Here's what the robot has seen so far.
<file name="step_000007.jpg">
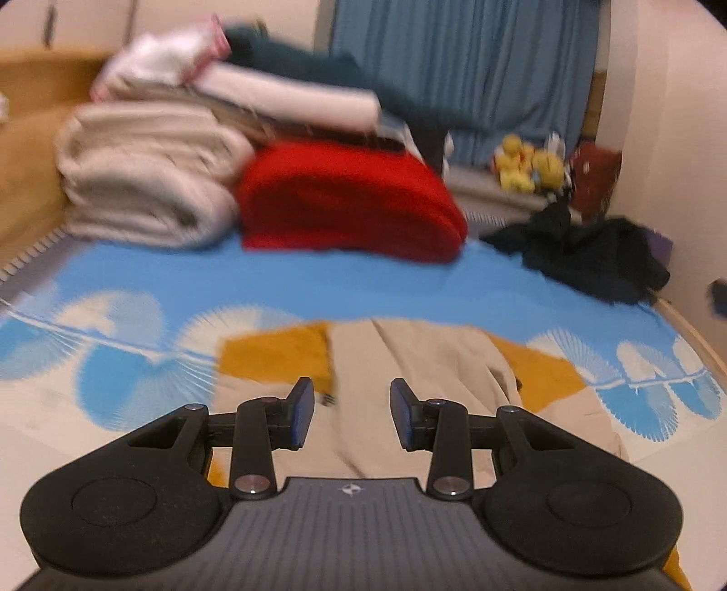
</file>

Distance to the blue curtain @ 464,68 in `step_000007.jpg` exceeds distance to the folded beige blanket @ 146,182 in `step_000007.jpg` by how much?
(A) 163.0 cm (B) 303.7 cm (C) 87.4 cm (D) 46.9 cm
(C)

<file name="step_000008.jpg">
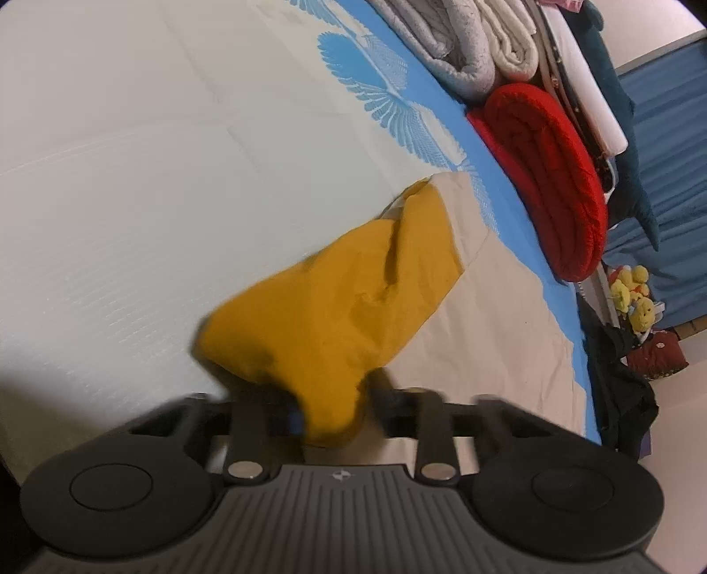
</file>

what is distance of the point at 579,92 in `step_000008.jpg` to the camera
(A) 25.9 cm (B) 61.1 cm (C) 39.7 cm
(B)

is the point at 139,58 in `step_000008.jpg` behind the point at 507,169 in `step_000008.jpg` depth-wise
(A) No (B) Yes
(A)

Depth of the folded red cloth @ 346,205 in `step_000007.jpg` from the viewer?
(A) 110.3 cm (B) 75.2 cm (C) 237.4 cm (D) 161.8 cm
(B)

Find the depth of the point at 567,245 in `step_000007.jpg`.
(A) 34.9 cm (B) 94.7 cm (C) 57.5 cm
(B)

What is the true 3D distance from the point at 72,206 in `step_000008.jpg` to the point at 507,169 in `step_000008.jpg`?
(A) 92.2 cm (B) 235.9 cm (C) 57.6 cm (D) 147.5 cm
(A)

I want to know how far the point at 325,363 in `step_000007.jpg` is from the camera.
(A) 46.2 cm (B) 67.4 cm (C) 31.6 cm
(A)

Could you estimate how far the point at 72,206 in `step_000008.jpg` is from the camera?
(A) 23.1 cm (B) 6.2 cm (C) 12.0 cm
(C)

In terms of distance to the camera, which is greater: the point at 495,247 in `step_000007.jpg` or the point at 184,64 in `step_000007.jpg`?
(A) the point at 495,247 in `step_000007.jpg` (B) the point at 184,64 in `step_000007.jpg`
(A)

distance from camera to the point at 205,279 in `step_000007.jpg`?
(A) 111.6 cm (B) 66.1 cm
(B)

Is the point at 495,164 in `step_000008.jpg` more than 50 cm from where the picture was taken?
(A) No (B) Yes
(B)

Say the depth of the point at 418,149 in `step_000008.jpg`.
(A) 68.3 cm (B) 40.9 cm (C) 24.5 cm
(B)

